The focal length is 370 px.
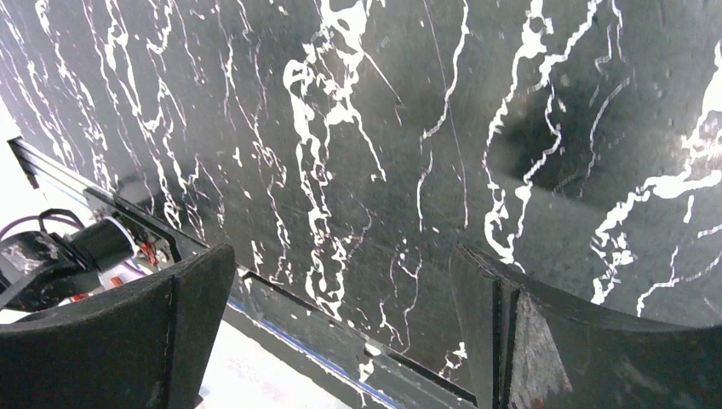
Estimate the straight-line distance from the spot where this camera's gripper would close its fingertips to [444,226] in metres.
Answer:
0.090

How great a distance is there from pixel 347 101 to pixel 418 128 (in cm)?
4.6

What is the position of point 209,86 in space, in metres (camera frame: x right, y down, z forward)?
(-0.112, -0.090, 0.272)

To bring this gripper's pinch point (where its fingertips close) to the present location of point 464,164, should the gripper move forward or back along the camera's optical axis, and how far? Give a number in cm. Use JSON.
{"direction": "forward", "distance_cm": 4.3}

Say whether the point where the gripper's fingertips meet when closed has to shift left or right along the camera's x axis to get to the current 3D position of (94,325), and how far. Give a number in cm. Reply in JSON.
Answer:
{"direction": "left", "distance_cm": 4.3}

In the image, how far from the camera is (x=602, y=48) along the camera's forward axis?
13.9 cm

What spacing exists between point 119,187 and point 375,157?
39.1 centimetres

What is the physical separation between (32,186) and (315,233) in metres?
0.665

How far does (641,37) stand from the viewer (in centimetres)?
13.2

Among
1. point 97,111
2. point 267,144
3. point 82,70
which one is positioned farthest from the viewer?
point 97,111

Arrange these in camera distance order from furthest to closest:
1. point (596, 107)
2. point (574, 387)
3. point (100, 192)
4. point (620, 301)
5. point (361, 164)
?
point (100, 192) → point (361, 164) → point (620, 301) → point (596, 107) → point (574, 387)

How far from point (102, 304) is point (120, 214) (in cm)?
47.6

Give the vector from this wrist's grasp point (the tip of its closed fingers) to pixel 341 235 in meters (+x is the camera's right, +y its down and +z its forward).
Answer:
(-0.006, 0.003, 0.122)

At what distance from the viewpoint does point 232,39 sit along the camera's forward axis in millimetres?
239

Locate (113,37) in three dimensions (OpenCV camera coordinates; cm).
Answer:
(-21.1, -14.5, 31.0)

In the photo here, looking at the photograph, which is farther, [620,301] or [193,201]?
[193,201]

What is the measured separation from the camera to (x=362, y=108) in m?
0.211

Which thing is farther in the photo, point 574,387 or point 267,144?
point 267,144

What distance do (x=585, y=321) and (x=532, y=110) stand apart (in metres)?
0.121

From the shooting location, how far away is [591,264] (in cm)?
18.2

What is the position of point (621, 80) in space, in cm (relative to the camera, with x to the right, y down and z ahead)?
(10.0, -4.9, 14.1)

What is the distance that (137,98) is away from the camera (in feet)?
1.099

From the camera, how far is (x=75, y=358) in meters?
0.064

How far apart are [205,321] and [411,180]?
136 millimetres

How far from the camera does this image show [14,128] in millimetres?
572

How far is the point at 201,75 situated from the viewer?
27.2cm

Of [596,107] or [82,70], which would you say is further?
[82,70]
